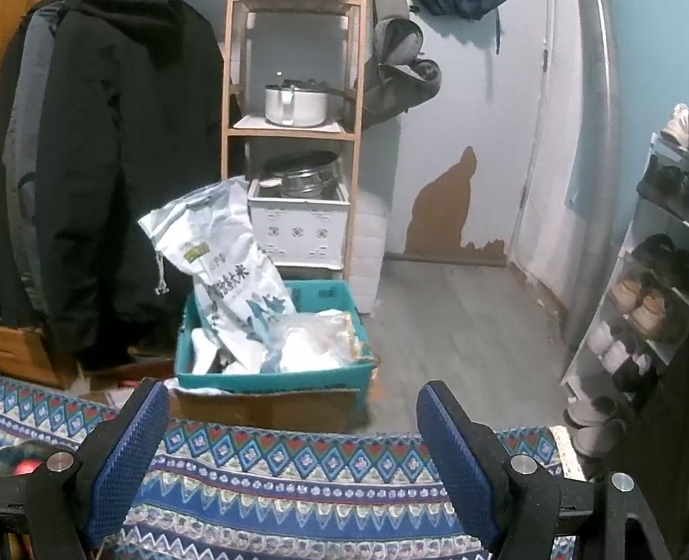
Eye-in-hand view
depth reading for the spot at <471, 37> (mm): 1330
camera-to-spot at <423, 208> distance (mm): 1723
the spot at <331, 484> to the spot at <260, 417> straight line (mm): 267
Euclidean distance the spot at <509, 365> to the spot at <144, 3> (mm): 1458
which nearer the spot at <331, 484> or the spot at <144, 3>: spot at <331, 484>
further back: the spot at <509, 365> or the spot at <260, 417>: spot at <509, 365>
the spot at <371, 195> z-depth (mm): 1165
